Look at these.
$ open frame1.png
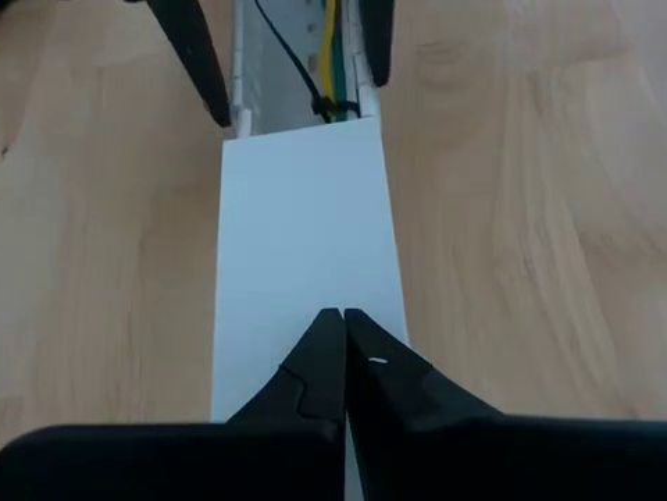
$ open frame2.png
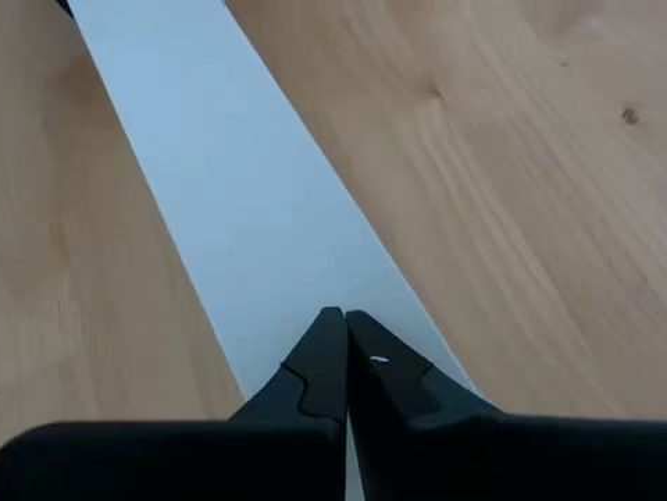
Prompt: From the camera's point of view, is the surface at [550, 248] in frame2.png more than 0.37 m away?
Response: No.

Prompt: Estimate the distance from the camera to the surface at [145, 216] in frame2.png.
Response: About 0.194 m.

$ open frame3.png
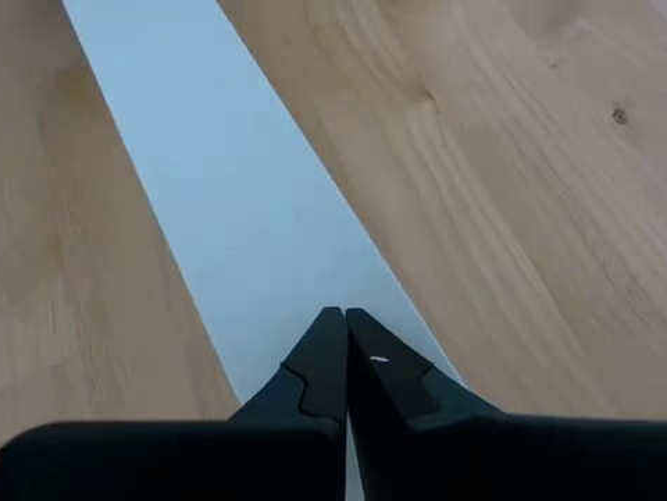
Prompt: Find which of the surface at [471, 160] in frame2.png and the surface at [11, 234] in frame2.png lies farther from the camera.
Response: The surface at [11, 234] in frame2.png.

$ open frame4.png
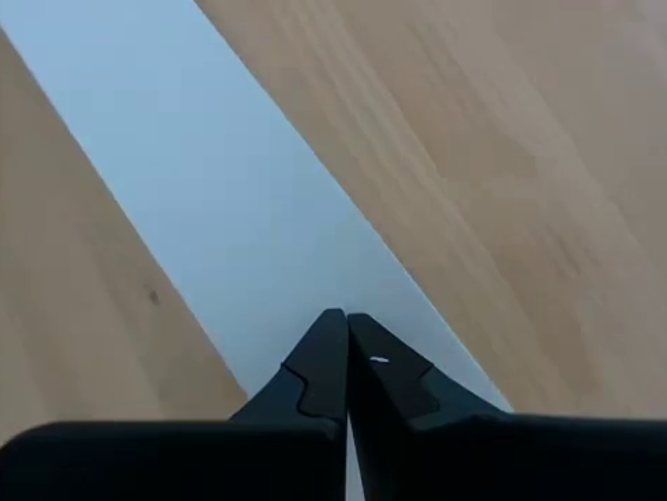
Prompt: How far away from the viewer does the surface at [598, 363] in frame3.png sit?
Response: About 0.149 m.

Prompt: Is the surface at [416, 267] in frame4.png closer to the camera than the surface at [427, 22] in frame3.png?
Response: Yes.

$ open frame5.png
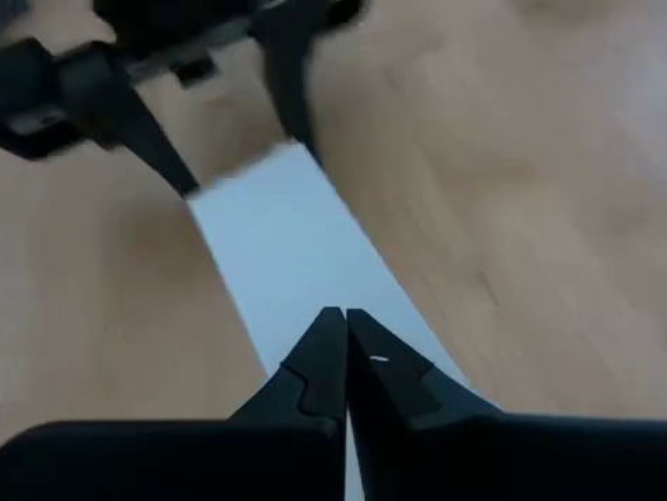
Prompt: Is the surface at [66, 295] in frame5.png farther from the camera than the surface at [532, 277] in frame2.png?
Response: Yes.

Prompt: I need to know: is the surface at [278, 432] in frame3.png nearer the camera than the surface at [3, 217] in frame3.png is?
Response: Yes.

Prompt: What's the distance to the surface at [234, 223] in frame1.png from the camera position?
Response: About 0.131 m.

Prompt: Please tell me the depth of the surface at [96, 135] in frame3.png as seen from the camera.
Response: About 0.209 m.

